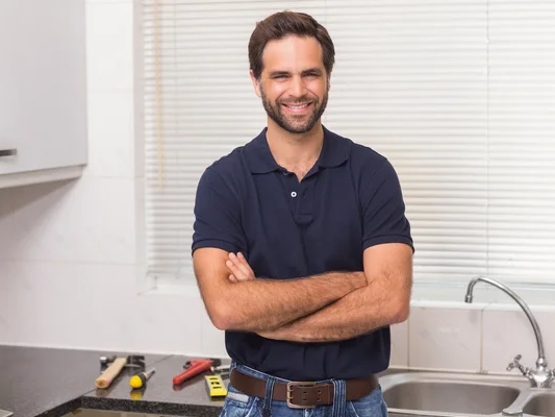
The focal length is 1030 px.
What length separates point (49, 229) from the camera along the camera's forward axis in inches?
133

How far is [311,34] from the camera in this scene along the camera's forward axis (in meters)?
2.24

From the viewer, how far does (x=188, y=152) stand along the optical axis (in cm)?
332

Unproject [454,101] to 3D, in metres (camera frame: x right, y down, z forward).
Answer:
(0.53, -0.32, 3.08)

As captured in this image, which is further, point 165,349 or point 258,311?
point 165,349

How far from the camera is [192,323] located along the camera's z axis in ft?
10.7

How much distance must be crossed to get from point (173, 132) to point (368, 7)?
2.43ft

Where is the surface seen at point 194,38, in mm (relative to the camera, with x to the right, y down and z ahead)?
(-267, -545, 3292)

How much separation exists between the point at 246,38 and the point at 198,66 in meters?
0.18

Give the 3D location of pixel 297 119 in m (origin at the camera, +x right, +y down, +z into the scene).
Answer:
(0.04, -0.19, 2.21)

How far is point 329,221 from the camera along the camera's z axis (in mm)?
2214

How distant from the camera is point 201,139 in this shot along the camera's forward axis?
3308 mm

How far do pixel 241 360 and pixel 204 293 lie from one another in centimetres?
17

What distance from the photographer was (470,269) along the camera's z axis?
3.10 meters

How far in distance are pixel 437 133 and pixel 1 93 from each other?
4.18 ft

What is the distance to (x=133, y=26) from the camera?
3264 millimetres

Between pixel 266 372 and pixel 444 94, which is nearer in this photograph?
pixel 266 372

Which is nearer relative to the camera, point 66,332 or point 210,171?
point 210,171

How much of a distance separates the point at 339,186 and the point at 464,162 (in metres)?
0.93

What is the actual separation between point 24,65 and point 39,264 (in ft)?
2.45

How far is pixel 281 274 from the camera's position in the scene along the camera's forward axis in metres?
2.23
